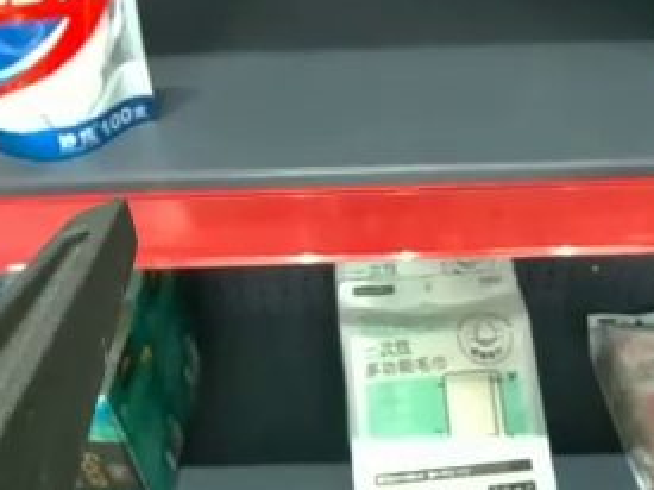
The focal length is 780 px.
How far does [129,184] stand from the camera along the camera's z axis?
41.0 centimetres

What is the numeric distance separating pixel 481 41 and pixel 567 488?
0.42 m

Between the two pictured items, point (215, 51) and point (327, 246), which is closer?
point (327, 246)

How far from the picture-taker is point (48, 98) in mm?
414

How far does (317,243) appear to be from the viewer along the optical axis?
407 mm

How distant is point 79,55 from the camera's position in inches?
15.89

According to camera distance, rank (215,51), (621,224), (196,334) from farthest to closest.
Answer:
(196,334), (215,51), (621,224)

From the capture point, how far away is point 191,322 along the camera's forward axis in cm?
84.2

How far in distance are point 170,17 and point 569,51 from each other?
275 mm

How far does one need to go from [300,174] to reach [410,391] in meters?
0.36

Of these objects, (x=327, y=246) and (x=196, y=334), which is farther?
(x=196, y=334)

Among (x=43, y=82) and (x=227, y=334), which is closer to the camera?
(x=43, y=82)

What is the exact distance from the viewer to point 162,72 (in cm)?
49.9

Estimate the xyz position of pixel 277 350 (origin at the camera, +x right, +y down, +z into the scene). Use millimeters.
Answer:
(-55, 117, 861)

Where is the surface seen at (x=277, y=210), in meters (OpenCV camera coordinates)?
(-0.025, -0.017, 0.403)

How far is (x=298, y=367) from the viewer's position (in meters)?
0.84

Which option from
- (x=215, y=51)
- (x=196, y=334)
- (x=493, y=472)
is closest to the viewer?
(x=215, y=51)

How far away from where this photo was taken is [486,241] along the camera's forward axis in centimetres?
40.1

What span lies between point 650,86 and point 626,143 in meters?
0.07

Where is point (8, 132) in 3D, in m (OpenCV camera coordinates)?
(-0.169, -0.060, 0.429)

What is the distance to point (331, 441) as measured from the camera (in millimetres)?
779

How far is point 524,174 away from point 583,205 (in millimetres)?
35

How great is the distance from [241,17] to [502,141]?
0.774 feet
